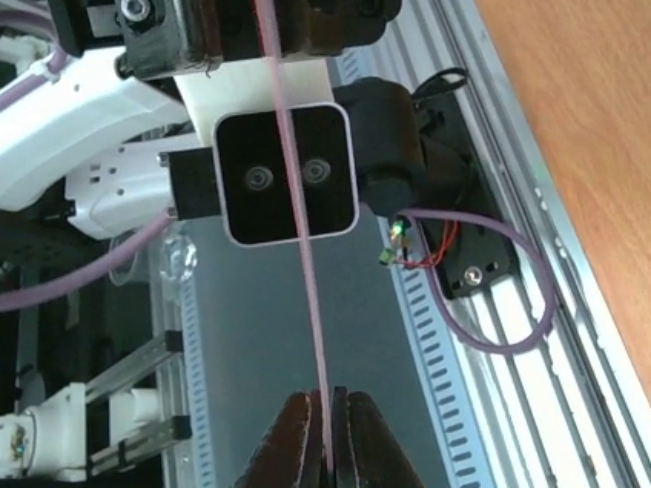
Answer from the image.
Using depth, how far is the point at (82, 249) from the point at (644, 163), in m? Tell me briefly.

The distance from the point at (82, 249) to the point at (644, 163) is 0.407 metres.

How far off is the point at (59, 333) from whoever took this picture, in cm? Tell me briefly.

In this image, the depth of the point at (59, 333) is roughly 330.0 centimetres.

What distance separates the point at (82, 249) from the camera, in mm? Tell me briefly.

In this image, the depth of the point at (82, 249) is roughly 452 millimetres.

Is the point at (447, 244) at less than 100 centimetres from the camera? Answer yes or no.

Yes.

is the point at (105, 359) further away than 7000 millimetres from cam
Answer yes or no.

No.

